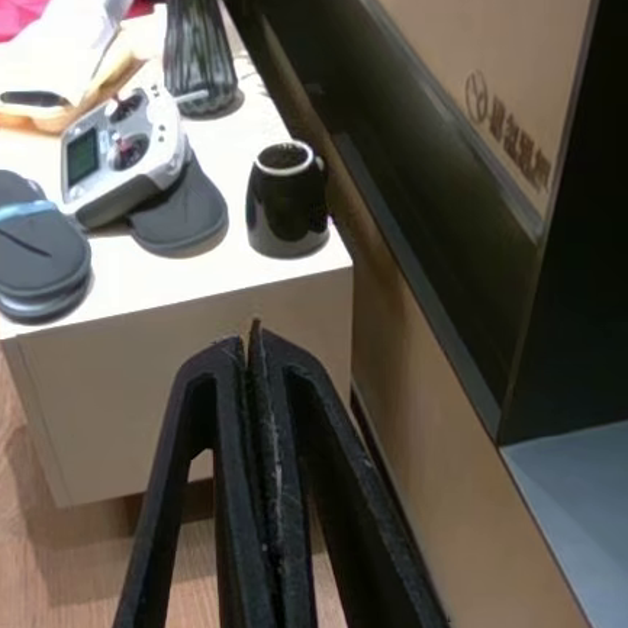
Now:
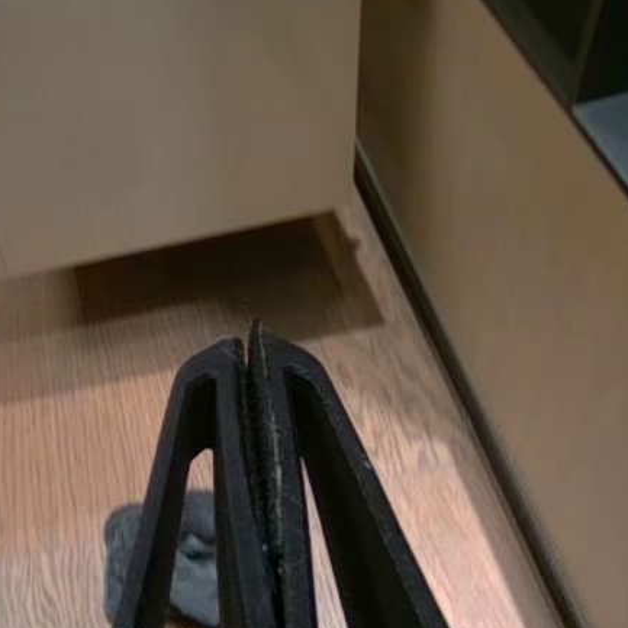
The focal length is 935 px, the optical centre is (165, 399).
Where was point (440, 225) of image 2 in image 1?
[416, 474]
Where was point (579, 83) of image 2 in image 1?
[504, 426]
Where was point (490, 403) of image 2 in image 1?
[457, 622]
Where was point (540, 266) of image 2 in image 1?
[485, 538]
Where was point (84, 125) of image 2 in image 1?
[137, 404]
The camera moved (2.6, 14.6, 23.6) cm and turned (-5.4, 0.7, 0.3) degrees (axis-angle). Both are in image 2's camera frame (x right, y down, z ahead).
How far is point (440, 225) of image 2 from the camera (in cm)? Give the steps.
Same point in image 1: (416, 474)
Lens distortion: small
With the camera's turn undone = (416, 474) rotated by (5.4, -0.7, -0.3) degrees = (403, 384)
Disparity in y = 384 - 225 = 159 px
Pixels from centre = 384 - 399 = -15 px
Depth = (focal length * move down - pixels from centre * move ahead) / disparity = (935 * 14.6 - (-15) * 23.6) / 159 = (13651 - (-354)) / 159 = 14005 / 159 = 88.1 cm
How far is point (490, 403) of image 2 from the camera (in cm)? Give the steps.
Same point in image 1: (457, 622)
Lens distortion: small
With the camera's turn undone = (457, 622) rotated by (5.4, -0.7, -0.3) degrees = (440, 529)
Disparity in y = 529 - 403 = 126 px
Pixels from centre = 529 - 399 = 130 px
Depth = (focal length * move down - pixels from centre * move ahead) / disparity = (935 * 14.6 - 130 * 23.6) / 126 = (13651 - 3068) / 126 = 10583 / 126 = 84.0 cm
